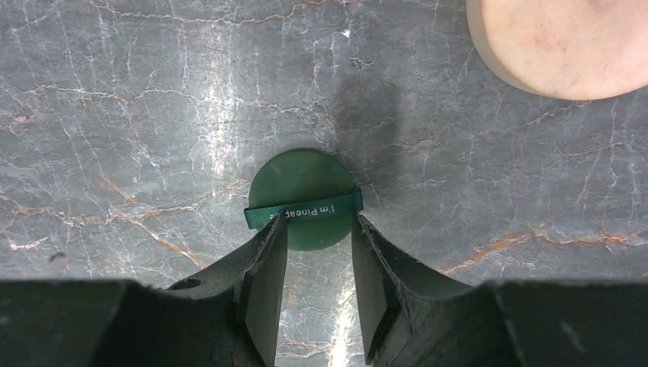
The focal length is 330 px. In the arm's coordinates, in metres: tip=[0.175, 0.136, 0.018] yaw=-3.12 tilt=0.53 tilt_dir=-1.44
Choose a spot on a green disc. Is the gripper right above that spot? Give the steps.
Green disc: at (304, 192)
Where the gripper would land: (319, 219)
Error right in the picture ≈ -0.007 m
Error up in the picture ≈ 0.012 m
Picture right, in the arm's axes = (cos(yaw), sin(yaw)) = (cos(-3.12), sin(-3.12)) = (-1.000, -0.022)
Picture up, in the arm's axes = (-sin(yaw), cos(yaw)) = (0.022, -1.000)
Move = error right * picture right + error up * picture up = -0.007 * (-1.000, -0.022) + 0.012 * (0.022, -1.000) = (0.007, -0.012) m
Goal = tip + move = (0.175, 0.136) + (0.007, -0.012) = (0.182, 0.124) m
Length of the move = sqrt(0.007^2 + (-0.012)^2) = 0.014 m
Lined up (within 0.02 m)? 0.014 < 0.02, so yes
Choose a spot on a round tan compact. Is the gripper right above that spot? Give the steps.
Round tan compact: at (566, 42)
Where the gripper would land: (319, 219)
Error right in the picture ≈ 0.088 m
Error up in the picture ≈ 0.074 m
Picture right, in the arm's axes = (cos(yaw), sin(yaw)) = (cos(-3.12), sin(-3.12)) = (-1.000, -0.022)
Picture up, in the arm's axes = (-sin(yaw), cos(yaw)) = (0.022, -1.000)
Move = error right * picture right + error up * picture up = 0.088 * (-1.000, -0.022) + 0.074 * (0.022, -1.000) = (-0.086, -0.076) m
Goal = tip + move = (0.175, 0.136) + (-0.086, -0.076) = (0.089, 0.060) m
Length of the move = sqrt((-0.086)^2 + (-0.076)^2) = 0.115 m
Lined up (within 0.02 m)? 0.115 >= 0.02, so no
